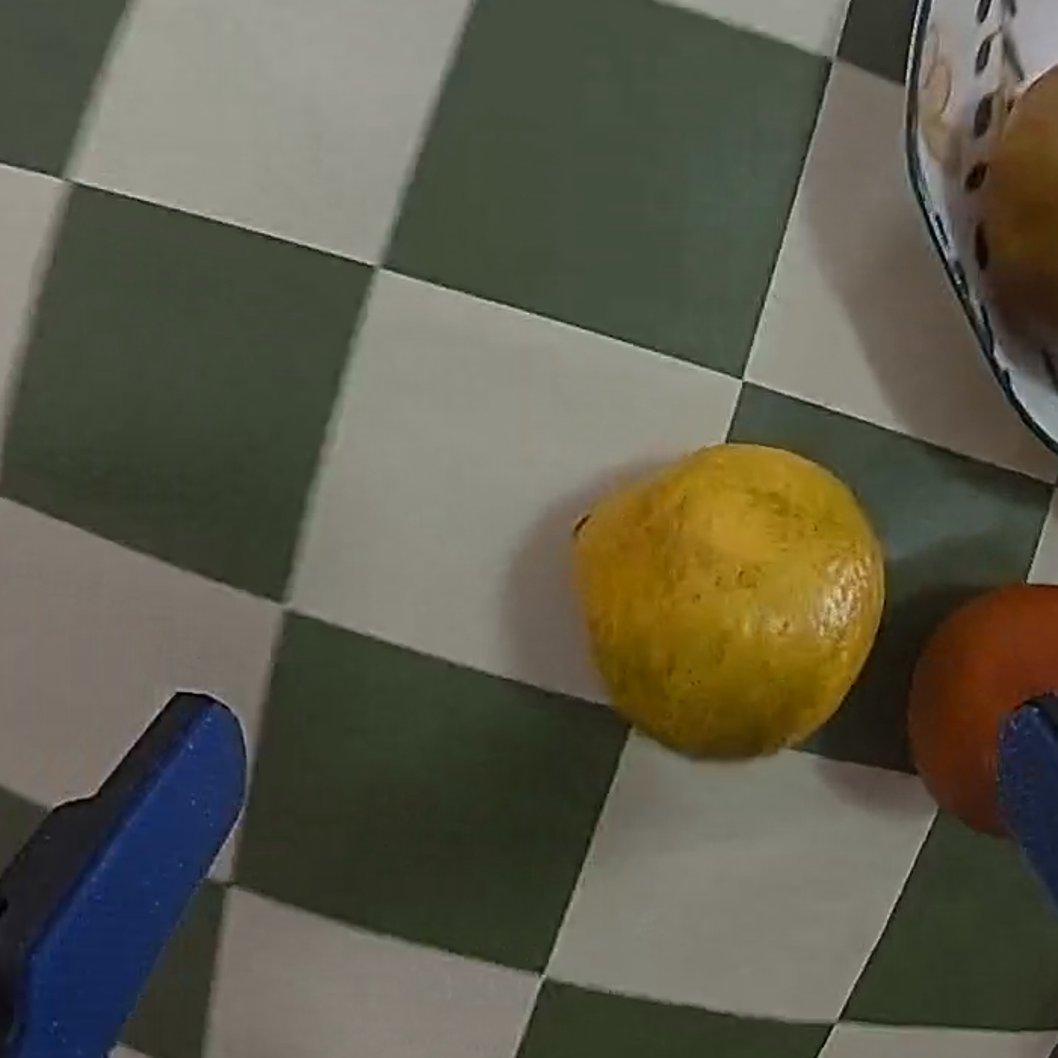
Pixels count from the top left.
If every pixel's x were replaced by width minus x, which side would the speckled yellow citrus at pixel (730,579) land on, left or right?

Left.

If the speckled yellow citrus is the target, which direction of camera turn would correct the aim, left or right?

Right.

